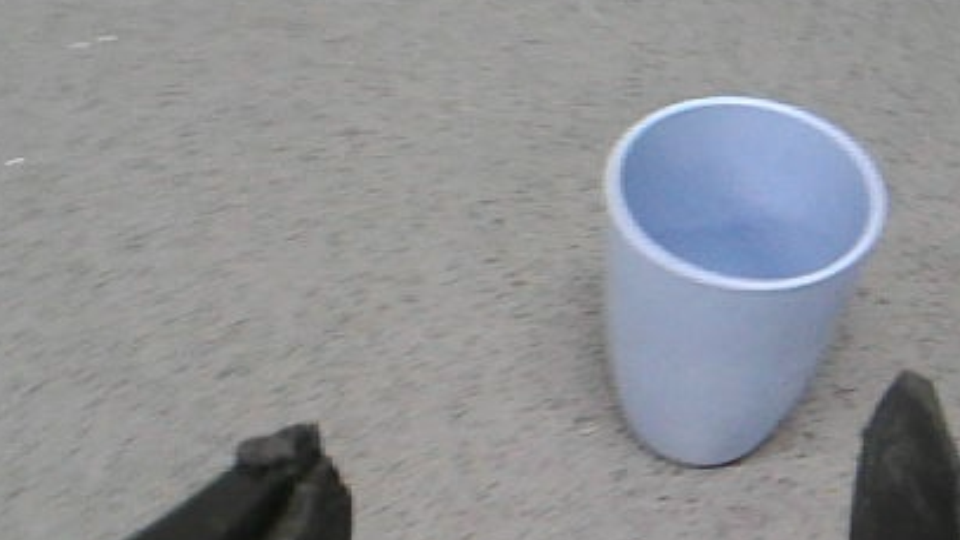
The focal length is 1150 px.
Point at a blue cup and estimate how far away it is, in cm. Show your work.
Pixel: (746, 206)
Edges: (632, 430), (787, 107)
Apparent size = sqrt((787 - 632)^2 + (430 - 107)^2) = 358 px
Physical size ≈ 11.7 cm
Depth = focal length * physical size / apparent size = 1150 * 11.7 / 358 = 37.6 cm
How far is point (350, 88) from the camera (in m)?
0.508
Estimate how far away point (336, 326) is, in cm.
41.6
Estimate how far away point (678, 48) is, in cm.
54.7
